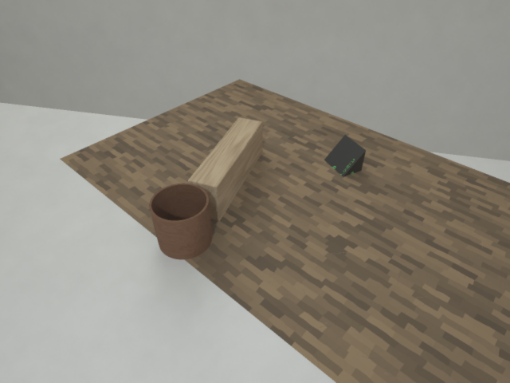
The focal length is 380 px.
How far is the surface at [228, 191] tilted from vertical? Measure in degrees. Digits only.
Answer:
0
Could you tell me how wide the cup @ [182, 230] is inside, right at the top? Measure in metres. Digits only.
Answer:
0.07
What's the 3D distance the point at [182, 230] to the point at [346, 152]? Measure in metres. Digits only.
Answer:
0.31
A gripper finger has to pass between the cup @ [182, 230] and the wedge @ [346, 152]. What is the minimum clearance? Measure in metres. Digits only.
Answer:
0.23
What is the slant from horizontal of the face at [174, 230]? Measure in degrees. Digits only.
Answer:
90
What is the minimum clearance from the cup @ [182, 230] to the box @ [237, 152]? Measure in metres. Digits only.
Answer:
0.01
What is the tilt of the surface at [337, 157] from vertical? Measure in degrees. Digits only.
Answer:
43
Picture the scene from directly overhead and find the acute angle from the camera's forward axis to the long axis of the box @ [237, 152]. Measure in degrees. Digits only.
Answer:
20
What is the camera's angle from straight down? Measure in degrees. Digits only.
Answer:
50
